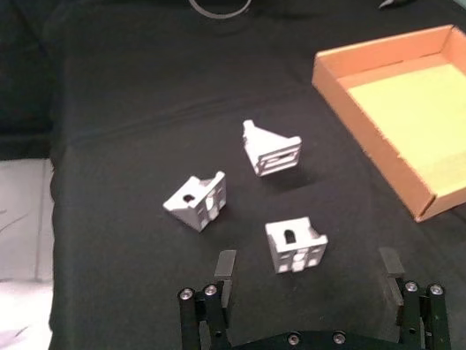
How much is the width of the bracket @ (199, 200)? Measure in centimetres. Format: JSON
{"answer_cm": 5.1}

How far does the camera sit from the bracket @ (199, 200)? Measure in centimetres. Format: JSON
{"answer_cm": 25.0}

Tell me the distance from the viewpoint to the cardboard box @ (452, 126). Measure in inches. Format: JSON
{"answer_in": 15.0}

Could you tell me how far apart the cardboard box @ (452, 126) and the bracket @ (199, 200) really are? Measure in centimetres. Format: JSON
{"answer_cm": 28.5}

